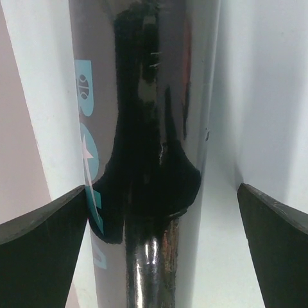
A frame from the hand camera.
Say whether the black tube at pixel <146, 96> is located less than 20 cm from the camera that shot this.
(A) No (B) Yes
(B)
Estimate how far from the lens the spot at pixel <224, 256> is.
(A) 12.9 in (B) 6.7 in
(B)
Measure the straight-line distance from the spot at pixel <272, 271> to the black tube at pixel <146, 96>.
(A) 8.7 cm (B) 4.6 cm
(A)
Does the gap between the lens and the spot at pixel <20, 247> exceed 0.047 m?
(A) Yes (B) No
(A)
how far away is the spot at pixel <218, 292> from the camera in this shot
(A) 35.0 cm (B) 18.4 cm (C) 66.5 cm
(B)
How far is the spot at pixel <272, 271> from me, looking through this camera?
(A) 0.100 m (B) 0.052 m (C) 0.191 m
(A)
